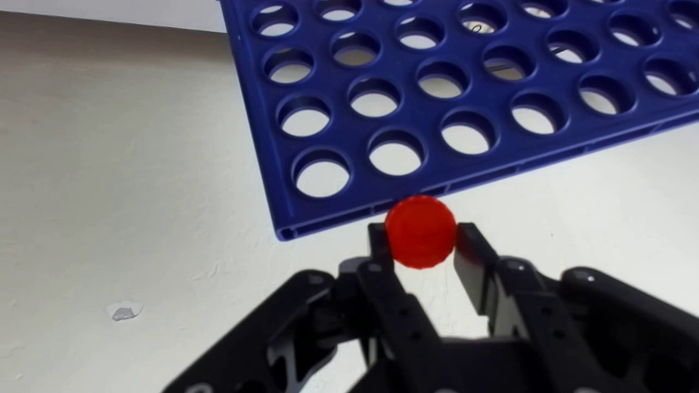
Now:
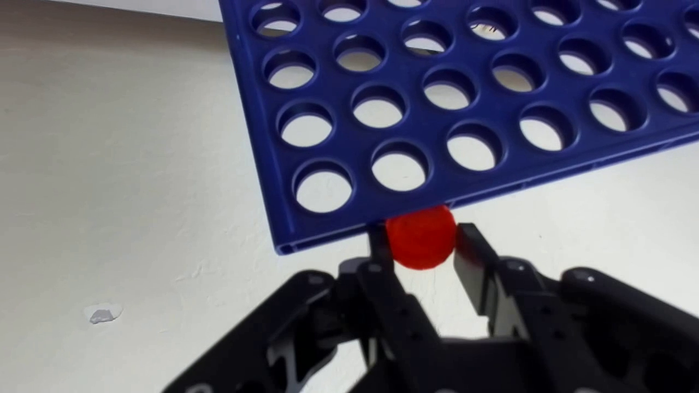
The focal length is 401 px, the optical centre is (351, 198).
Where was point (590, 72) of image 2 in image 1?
[578, 60]
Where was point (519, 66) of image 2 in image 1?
[510, 58]
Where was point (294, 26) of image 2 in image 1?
[292, 27]
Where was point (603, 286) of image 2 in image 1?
on the gripper
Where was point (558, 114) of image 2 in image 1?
[549, 101]
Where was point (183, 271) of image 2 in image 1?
[198, 270]
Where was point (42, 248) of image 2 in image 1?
[67, 249]
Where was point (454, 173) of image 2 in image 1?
[448, 156]
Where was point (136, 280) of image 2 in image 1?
[153, 279]
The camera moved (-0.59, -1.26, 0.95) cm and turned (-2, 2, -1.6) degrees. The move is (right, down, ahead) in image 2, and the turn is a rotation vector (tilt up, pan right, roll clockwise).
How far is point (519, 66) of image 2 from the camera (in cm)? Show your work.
Same point in image 1: (510, 58)
Lens distortion: small
With the camera's turn undone = (510, 58) rotated by (2, -2, 1.6) degrees = (500, 48)
Parallax in x = 500 - 519 = -19 px
Pixels from centre = 500 - 351 = 149 px
Depth = (focal length × move right - pixels from centre × move ahead) / parallax = (401 × (-0.59) - 149 × 0.95) / (-19) = (-236.59 - 141.55) / (-19) = -378.14 / (-19) = 19.9 cm
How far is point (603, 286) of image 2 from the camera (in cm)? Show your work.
Same point in image 1: it moves with the camera, so can't triangulate
Estimated depth ≈ 11.4 cm
